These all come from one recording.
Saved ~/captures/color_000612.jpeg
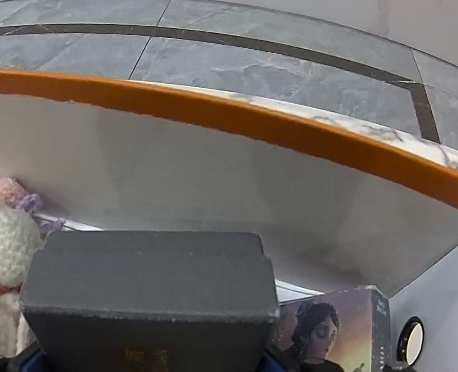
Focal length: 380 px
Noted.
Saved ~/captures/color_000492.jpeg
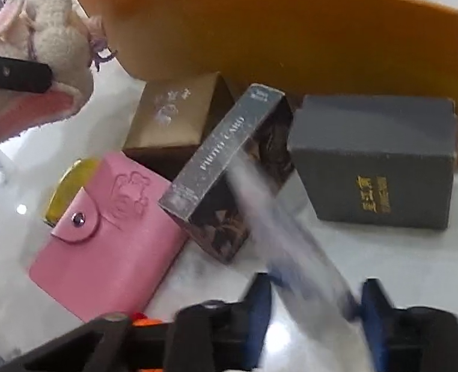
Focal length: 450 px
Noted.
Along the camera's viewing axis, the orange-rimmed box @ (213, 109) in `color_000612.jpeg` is 11.7 centimetres out.
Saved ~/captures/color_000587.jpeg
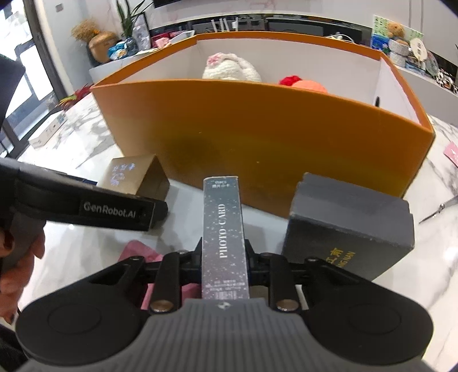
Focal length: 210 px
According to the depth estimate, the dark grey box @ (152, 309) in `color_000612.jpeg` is 8.7 centimetres from the camera.
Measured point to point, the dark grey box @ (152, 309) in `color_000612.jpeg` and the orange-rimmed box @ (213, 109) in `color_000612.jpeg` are 6.2 centimetres apart.
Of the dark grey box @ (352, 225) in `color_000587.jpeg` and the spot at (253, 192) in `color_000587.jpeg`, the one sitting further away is the spot at (253, 192) in `color_000587.jpeg`.
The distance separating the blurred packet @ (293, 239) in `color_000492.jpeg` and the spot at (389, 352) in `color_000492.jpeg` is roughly 6.1 centimetres.
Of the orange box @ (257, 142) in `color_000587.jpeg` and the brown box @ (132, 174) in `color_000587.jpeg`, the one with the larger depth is the brown box.
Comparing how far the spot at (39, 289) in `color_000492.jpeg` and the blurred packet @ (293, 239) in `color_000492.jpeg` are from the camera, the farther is the spot at (39, 289) in `color_000492.jpeg`.
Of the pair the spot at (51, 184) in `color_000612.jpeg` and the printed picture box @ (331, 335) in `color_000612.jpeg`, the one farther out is the spot at (51, 184) in `color_000612.jpeg`.
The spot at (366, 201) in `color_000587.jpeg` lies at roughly 9.8 centimetres from the camera.
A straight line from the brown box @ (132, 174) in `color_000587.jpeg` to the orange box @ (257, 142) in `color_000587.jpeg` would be 11.4 centimetres long.
